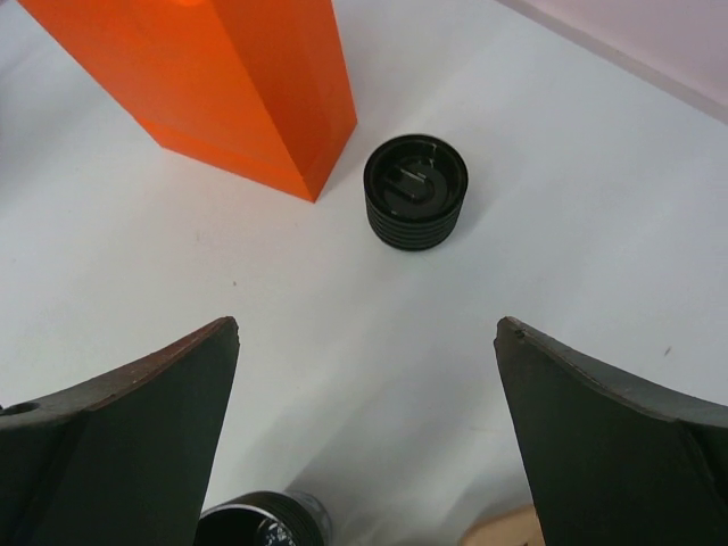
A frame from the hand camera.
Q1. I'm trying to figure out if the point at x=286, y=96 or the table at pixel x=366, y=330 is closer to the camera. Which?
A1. the point at x=286, y=96

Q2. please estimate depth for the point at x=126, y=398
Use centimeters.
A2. ~8.3 centimeters

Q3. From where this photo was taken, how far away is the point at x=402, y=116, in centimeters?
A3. ~49.1 centimeters

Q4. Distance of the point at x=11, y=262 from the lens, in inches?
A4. ~19.3 inches

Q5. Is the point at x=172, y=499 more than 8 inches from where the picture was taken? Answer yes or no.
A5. no

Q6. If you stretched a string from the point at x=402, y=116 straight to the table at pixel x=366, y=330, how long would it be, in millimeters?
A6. ~242 millimeters

